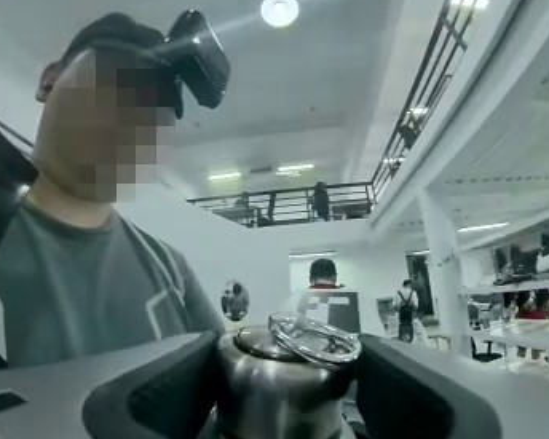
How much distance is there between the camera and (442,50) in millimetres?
1863

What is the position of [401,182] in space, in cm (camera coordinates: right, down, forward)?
(176.9, -51.5, 309.2)

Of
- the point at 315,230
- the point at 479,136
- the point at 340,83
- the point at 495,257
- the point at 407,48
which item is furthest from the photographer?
the point at 315,230

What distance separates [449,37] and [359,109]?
325.9cm

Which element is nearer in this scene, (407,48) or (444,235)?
(444,235)

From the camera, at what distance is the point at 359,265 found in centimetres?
588.2

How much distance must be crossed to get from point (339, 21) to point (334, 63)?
840mm

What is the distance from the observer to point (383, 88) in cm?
421.3

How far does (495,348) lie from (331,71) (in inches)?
210.46

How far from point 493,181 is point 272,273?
3.835 m

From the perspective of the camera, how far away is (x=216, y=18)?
10.006 ft

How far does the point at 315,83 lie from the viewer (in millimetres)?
4345

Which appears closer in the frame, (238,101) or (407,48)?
(407,48)

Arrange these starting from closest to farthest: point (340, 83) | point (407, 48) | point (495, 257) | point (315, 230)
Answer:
point (495, 257)
point (407, 48)
point (340, 83)
point (315, 230)

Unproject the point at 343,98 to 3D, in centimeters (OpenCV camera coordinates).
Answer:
(144.2, -256.7, 463.9)

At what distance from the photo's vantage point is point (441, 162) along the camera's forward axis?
2105 millimetres

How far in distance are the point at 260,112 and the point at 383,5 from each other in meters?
3.295

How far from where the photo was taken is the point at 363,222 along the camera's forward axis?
17.176 ft

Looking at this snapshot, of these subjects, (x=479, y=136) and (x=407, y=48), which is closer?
(x=479, y=136)

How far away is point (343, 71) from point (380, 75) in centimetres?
72.7

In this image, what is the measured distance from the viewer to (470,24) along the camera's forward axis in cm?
143.0

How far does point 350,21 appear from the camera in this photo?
2996 mm

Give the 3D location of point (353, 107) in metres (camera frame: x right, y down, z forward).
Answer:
(1.729, -2.483, 4.884)
